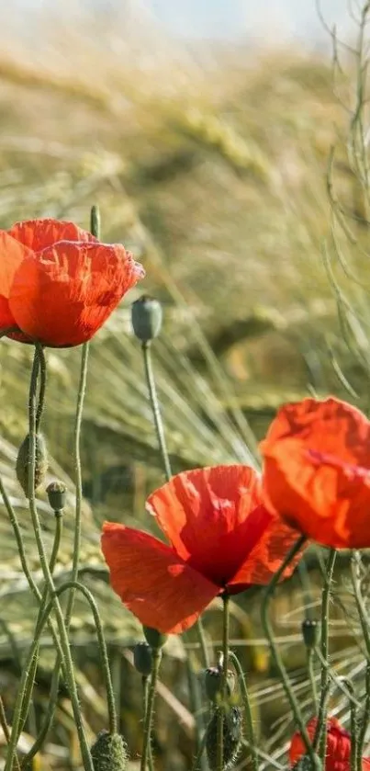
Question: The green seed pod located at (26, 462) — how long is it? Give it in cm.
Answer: 2.2 centimetres.

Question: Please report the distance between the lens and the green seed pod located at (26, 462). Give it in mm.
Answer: About 685 millimetres.

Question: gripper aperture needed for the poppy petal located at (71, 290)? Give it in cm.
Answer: Somewhere near 4.4 centimetres.

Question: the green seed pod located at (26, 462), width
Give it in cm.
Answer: Around 1.1 centimetres, I'd say.

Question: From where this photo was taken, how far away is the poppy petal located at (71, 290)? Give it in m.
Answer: Roughly 0.663 metres.

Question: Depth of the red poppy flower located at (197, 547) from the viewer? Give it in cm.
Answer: 63.8 centimetres.

